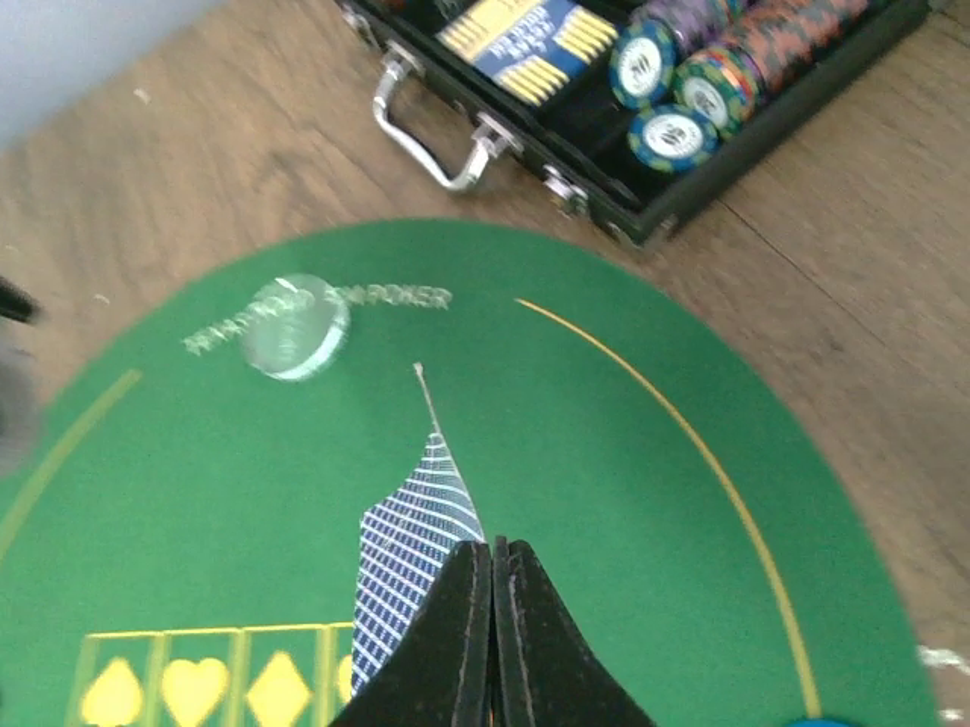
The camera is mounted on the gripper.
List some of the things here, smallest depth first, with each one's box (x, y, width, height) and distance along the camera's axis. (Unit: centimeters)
poker chip: [673, 47, 88, 92], 26.6 cm
poker chip: [627, 105, 91, 68], 28.1 cm
poker chip: [609, 20, 68, 91], 29.7 cm
green poker mat: [0, 220, 937, 507], 29.9 cm
black poker case: [338, 0, 593, 248], 30.8 cm

